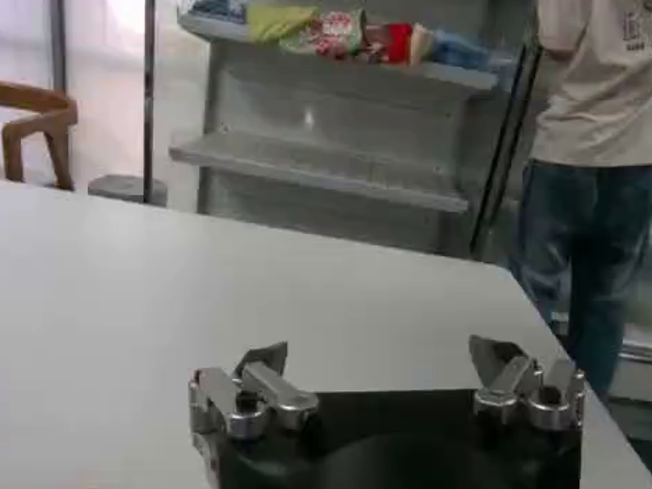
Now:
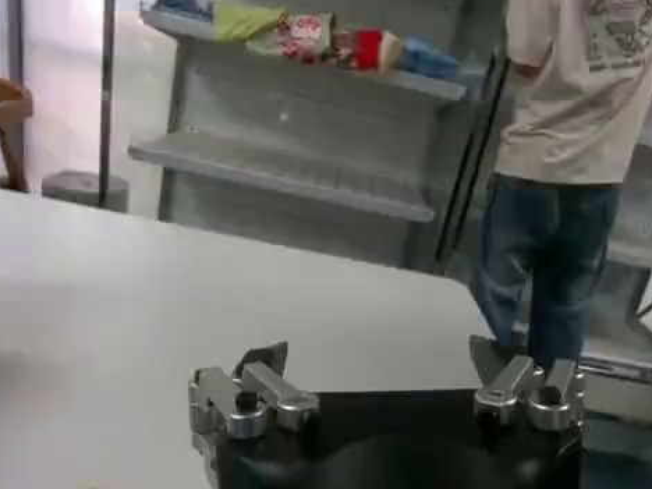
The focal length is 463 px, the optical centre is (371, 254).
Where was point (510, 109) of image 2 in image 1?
[544, 96]
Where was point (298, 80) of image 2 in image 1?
[329, 76]
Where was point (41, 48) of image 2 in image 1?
[82, 57]
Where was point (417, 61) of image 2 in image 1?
[447, 53]
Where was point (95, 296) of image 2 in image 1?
[164, 283]
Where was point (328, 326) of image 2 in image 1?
[381, 309]
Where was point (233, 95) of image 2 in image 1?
[265, 94]
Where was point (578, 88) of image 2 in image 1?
[615, 67]
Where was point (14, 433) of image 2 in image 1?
[115, 403]
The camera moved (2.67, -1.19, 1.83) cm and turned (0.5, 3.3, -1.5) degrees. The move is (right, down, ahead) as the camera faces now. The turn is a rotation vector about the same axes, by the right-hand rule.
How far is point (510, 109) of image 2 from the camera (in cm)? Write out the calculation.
In image 1: (544, 96)
Lens distortion: small
Corrected for the turn = (544, 96) rotated by (-0.5, -3.3, 1.5) degrees = (518, 108)
Shift in x = 518 - 510 = 8 px, too small to triangulate
Depth by eye ≈ 124.1 cm
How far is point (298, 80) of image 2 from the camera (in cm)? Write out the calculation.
In image 1: (329, 76)
Lens distortion: small
Corrected for the turn = (329, 76) rotated by (-0.5, -3.3, 1.5) degrees = (307, 78)
Shift in x = 307 - 298 = 9 px, too small to triangulate
Depth by eye ≈ 158.5 cm
